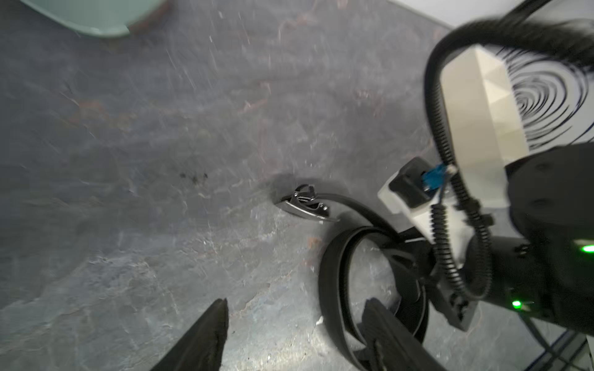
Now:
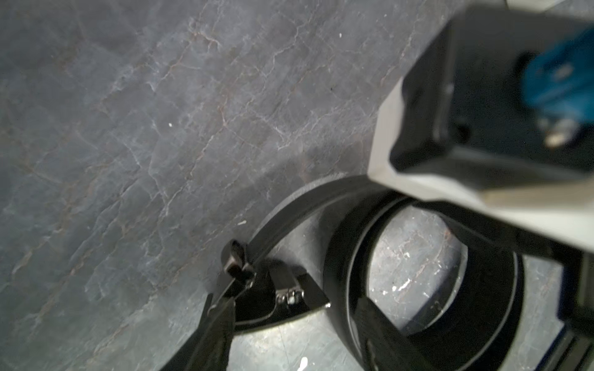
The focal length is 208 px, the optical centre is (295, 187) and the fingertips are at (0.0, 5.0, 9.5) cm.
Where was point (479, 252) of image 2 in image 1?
[407, 300]
